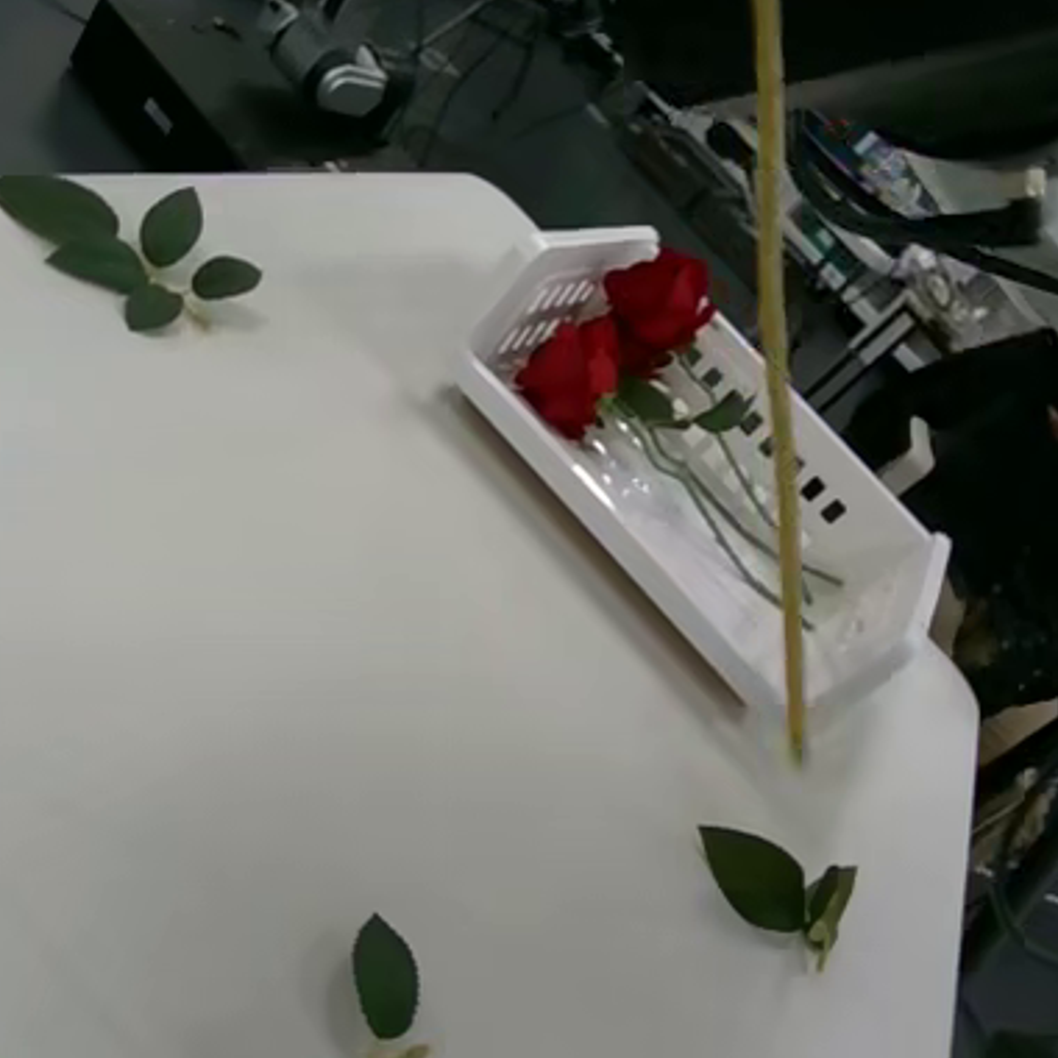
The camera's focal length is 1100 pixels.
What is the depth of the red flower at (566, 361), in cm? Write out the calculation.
True size ≈ 5.8 cm
Edges: (543, 343), (606, 393)
Size in pixels = √((606 - 543)² + (393 - 343)²) = 80 px
Depth = focal length × true size / size in pixels = 1100 × 5.8 / 80 = 79.8 cm
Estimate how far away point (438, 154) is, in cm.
332.7
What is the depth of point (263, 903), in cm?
40.5
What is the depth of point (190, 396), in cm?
57.9
